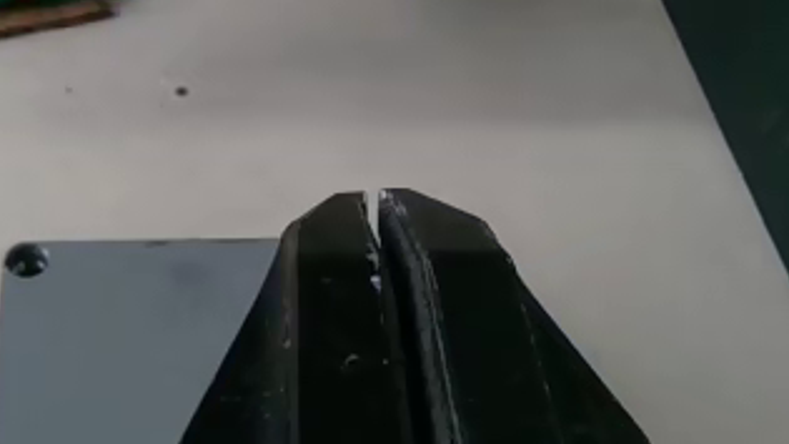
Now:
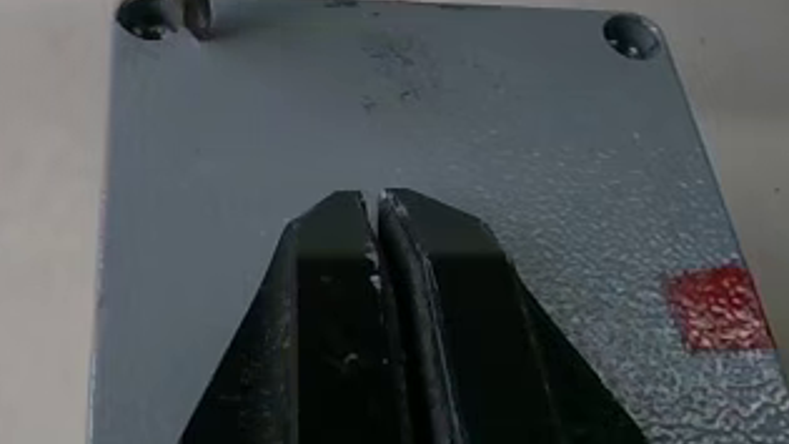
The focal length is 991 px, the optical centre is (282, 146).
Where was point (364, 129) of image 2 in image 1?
[165, 339]
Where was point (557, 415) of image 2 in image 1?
on the gripper
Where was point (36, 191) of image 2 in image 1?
out of view
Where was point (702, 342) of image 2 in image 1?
out of view
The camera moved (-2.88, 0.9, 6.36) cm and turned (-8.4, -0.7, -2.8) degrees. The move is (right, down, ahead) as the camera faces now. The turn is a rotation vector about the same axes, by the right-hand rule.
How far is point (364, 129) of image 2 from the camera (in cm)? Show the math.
In image 1: (165, 339)
Lens distortion: small
Corrected for the turn = (165, 339) rotated by (8.4, 0.7, 2.8) degrees = (174, 186)
Disparity in x = 174 - 364 = -190 px
Pixels from centre = 174 - 282 = -108 px
Depth = (focal length * move right - pixels from centre * move ahead) / disparity = (991 * (-2.88) - (-108) * 6.36) / (-190) = (-2854.08 - (-686.88)) / (-190) = -2167.2 / (-190) = 11.4 cm
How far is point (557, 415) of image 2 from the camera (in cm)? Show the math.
In image 1: it moves with the camera, so can't triangulate
Depth ≈ 6.6 cm
